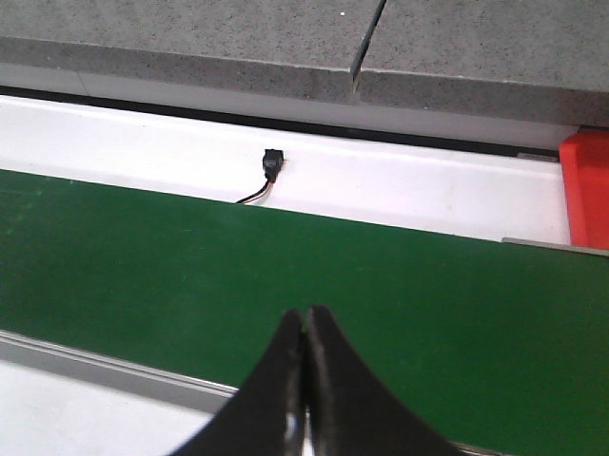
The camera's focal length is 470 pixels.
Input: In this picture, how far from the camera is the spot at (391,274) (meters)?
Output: Approx. 0.336 meters
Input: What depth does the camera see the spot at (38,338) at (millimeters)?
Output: Approx. 329 millimeters
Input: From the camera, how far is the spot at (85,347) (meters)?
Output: Approx. 0.321 meters
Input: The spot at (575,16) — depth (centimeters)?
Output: Approx. 48.9 centimeters
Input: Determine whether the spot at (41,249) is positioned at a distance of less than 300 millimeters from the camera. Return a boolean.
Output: False
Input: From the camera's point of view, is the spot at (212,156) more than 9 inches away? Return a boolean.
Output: True
